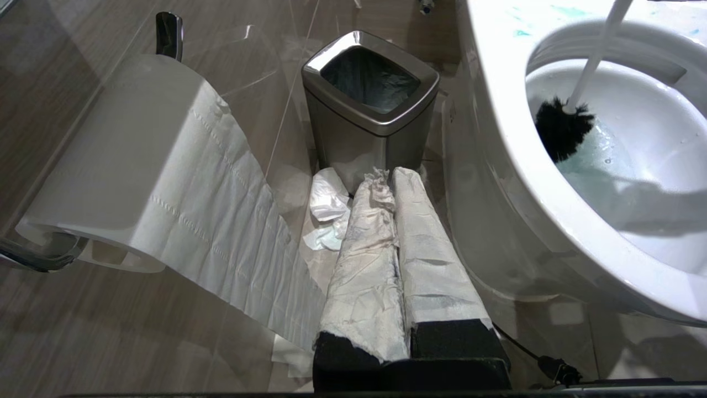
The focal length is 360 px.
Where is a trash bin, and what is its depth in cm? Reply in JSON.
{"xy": [369, 83], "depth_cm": 75.8}
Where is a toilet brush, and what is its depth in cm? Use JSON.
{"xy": [563, 119], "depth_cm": 60.4}
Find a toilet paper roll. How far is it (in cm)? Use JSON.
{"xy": [156, 188], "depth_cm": 17.6}
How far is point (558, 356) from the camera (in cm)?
68.3
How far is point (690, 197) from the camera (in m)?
0.49
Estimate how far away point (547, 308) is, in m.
0.72
